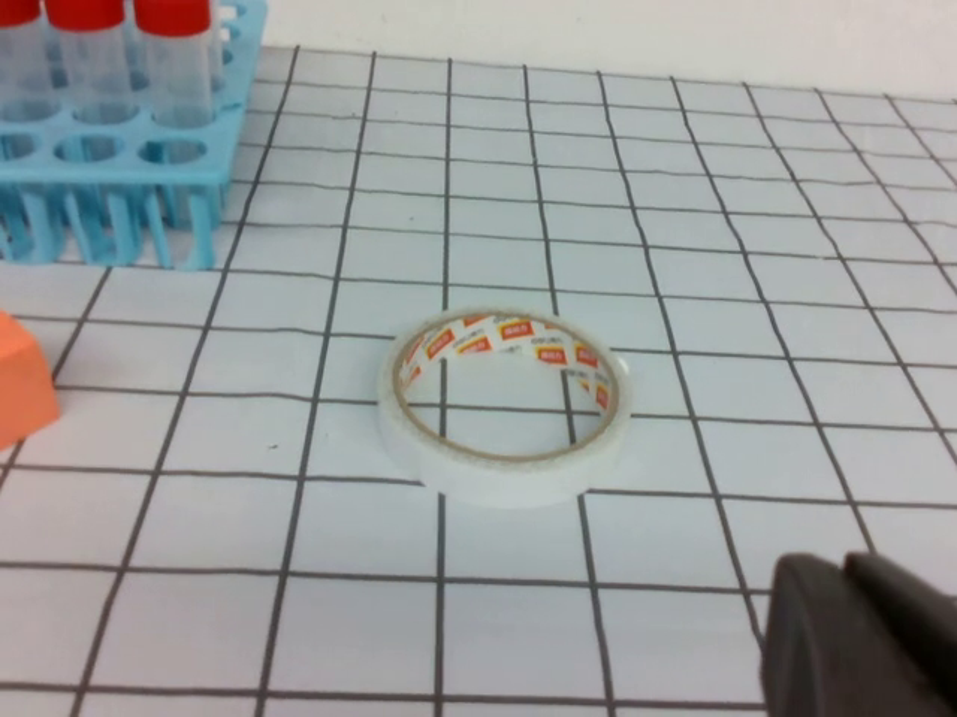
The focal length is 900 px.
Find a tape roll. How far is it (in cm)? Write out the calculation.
Position in the image: (459, 471)
Endpoints: (379, 407), (630, 407)
Apparent size = 630 - 379 = 251 px
True size ≈ 9.8 cm
Distance = focal length × true size / apparent size = 900 × 9.8 / 251 = 35.1 cm
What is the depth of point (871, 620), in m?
0.094
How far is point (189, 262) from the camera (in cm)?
42.0
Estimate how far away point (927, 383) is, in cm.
40.8
